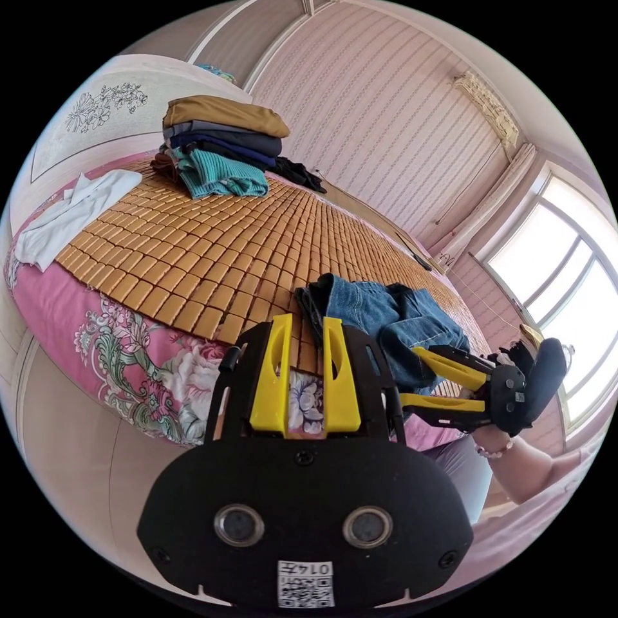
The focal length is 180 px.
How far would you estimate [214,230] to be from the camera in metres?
0.263

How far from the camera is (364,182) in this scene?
4.874 feet

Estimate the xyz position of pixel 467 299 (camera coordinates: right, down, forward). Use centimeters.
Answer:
(164.7, -16.7, 147.3)

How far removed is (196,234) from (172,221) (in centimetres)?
6.4

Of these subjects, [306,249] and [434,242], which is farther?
[434,242]

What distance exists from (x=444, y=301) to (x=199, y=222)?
981mm

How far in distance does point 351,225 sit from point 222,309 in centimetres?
70.6

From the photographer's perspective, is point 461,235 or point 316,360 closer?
point 316,360

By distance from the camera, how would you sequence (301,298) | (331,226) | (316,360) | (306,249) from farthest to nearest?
(331,226), (306,249), (301,298), (316,360)

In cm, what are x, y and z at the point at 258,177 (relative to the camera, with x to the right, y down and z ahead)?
(-14.1, -37.2, 39.5)

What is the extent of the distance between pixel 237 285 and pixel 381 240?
81.4cm

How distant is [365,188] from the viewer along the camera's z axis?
152.9cm

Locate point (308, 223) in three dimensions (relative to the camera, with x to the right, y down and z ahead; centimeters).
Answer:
(-0.7, -25.8, 47.5)

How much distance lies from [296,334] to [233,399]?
6.06 inches

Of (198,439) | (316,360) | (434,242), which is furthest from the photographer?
(434,242)

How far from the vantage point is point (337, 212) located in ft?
2.404

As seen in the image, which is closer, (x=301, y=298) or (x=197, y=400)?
(x=197, y=400)

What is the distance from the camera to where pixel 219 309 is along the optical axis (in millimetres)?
186

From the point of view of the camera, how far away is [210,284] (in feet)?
0.660

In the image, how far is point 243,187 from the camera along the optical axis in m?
0.380

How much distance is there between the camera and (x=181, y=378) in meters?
0.132

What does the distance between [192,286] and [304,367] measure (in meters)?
0.162

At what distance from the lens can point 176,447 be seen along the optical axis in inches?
4.73
